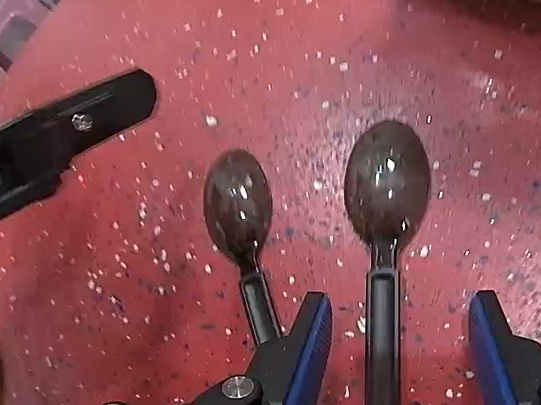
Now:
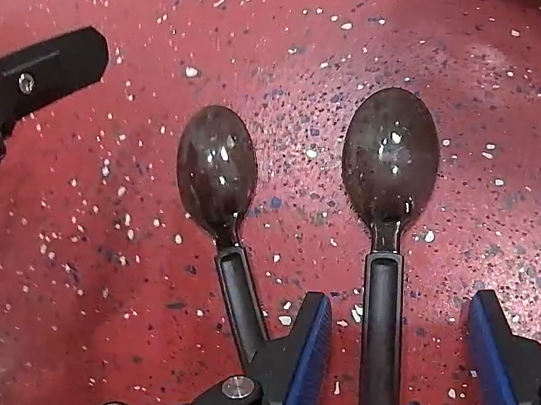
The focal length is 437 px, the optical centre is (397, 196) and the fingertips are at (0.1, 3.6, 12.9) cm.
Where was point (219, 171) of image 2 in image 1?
[240, 207]
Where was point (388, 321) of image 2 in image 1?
[387, 329]
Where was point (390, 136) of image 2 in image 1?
[385, 163]
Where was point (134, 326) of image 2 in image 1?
[173, 347]
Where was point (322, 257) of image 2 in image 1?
[330, 277]
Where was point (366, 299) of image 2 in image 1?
[368, 311]
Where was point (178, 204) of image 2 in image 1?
[206, 238]
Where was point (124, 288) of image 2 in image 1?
[163, 315]
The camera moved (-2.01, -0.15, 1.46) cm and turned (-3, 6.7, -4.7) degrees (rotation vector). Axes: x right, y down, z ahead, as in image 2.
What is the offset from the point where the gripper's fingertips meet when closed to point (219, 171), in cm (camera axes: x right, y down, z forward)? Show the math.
In image 1: (240, 207)
Lens distortion: noticeable, but triangulation still works here
Corrected for the turn = (240, 207) rotated by (3, -6.7, 4.7) degrees = (180, 168)
Shift in x = 180 - 219 = -39 px
Pixels from centre = 180 - 397 = -217 px
Depth = (focal length × move right - pixels from centre × move ahead) / shift = (437 × (-2.01) - (-217) × 1.46) / (-39) = (-878.37 - (-316.82)) / (-39) = -561.55 / (-39) = 14.4 cm
Right of the camera ≈ -6.2 cm
Down from the camera ≈ -0.9 cm
Offset = (right, down, depth) - fingertips = (-6.2, -0.9, 14.4) - (0.1, 3.6, 12.9) = (-6.3, -4.5, 1.5) cm
Between the fingers? no
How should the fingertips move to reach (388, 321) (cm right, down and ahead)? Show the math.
In image 1: (387, 329)
Lens distortion: small
Corrected for the turn = (387, 329) rotated by (3, -6.7, 4.7) degrees = (326, 302)
Shift in x = 326 - 388 = -62 px
Pixels from centre = 326 - 397 = -71 px
Depth = (focal length × move right - pixels from centre × move ahead) / shift = (437 × (-2.01) - (-71) × 1.46) / (-62) = (-878.37 - (-103.66)) / (-62) = -774.71 / (-62) = 12.5 cm
Right of the camera = (x - centre x) × depth / focal length = (388 - 397) × 12.5 / 437 = -0.3 cm
Down from the camera = (y - centre y) × depth / focal length = (321 - 196) × 12.5 / 437 = 3.6 cm
Offset = (right, down, depth) - fingertips = (-0.3, 3.6, 12.5) - (0.1, 3.6, 12.9) = (-0.4, 0.0, -0.4) cm
Between the fingers? yes
